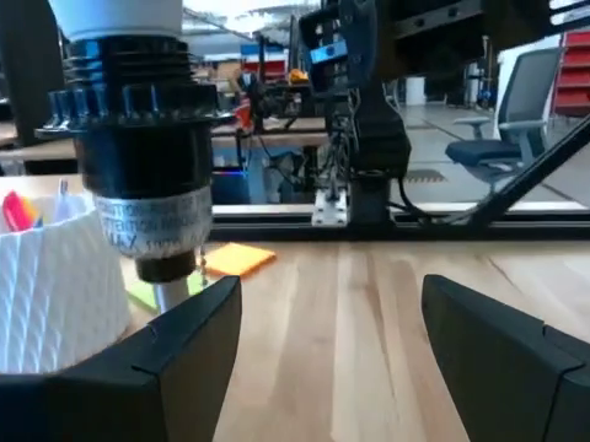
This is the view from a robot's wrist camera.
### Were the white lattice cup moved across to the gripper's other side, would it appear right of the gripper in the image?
yes

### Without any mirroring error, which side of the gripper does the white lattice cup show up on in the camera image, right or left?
left

